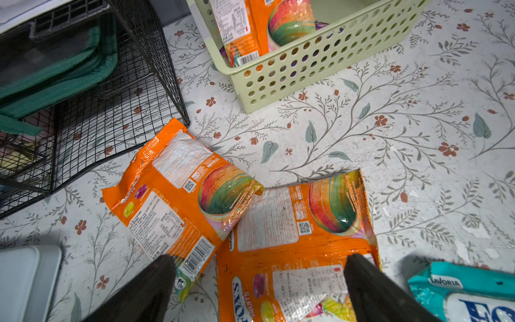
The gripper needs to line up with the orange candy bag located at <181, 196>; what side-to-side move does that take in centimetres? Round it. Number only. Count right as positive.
-8

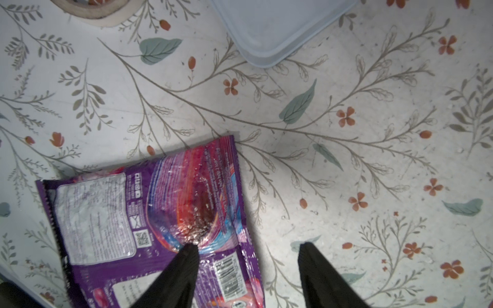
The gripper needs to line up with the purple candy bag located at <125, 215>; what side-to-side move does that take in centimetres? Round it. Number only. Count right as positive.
-9

